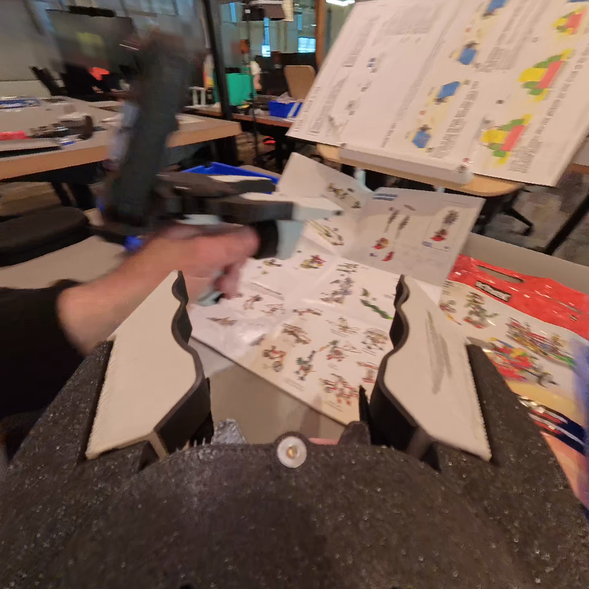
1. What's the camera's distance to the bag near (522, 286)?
The camera is 41.4 cm from the bag near (522, 286).
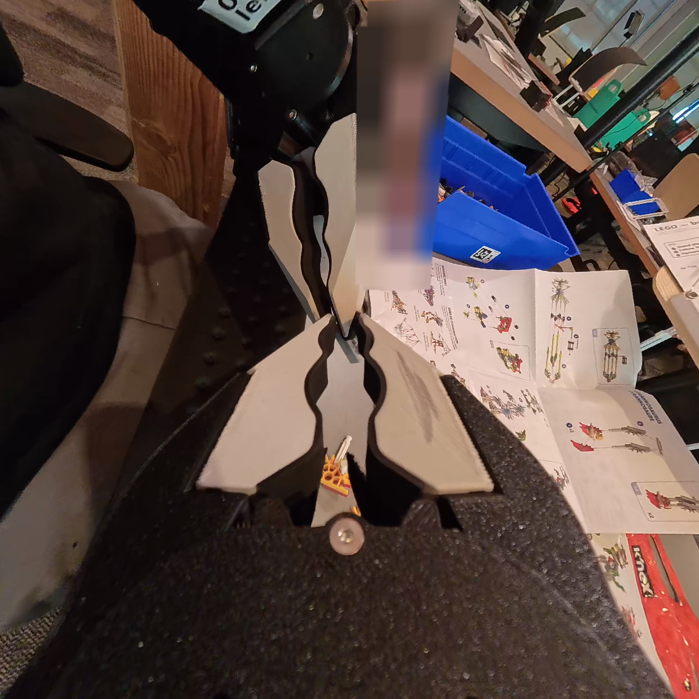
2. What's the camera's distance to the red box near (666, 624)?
The camera is 34.5 cm from the red box near (666, 624).
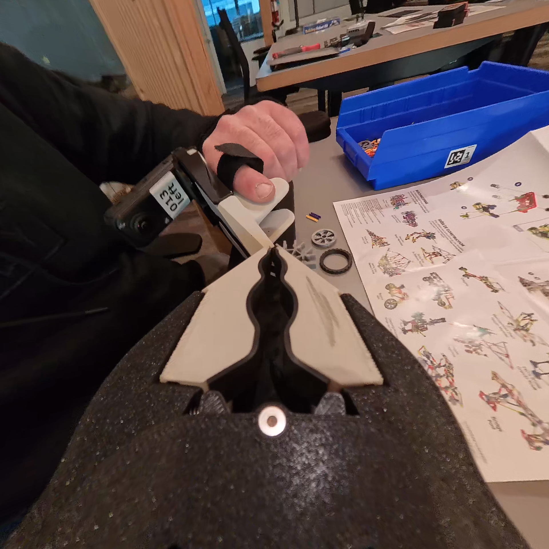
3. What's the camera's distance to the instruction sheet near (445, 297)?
The camera is 25.2 cm from the instruction sheet near (445, 297).
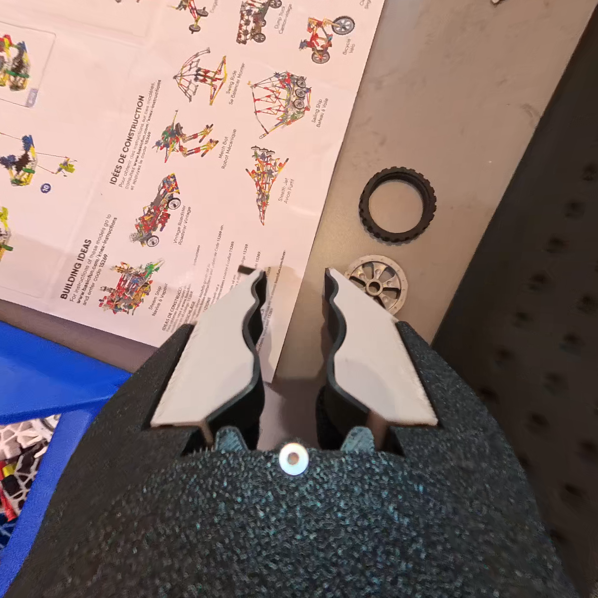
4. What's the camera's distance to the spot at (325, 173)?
The camera is 15.3 cm from the spot at (325, 173).
